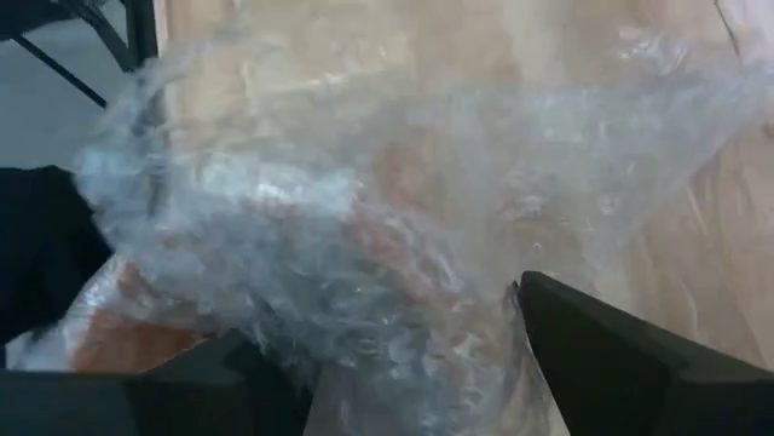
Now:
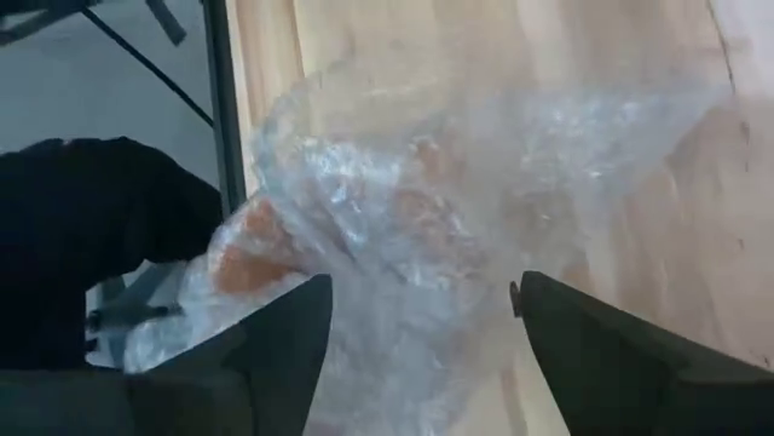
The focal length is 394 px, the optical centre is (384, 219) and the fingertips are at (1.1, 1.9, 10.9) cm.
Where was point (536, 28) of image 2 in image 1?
[516, 27]
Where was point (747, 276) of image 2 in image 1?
out of view
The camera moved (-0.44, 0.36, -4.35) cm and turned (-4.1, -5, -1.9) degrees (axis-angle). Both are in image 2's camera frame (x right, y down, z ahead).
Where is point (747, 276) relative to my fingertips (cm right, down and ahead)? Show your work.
Match in image 1: out of view, so can't triangulate
Estimated depth ≈ 16.3 cm
Right of the camera ≈ 15.3 cm
Down from the camera ≈ 2.4 cm
Offset = (right, down, depth) - fingertips = (15.3, 2.4, 16.3) - (1.1, 1.9, 10.9) = (14.2, 0.5, 5.4) cm
Is that point where the fingertips would close? no
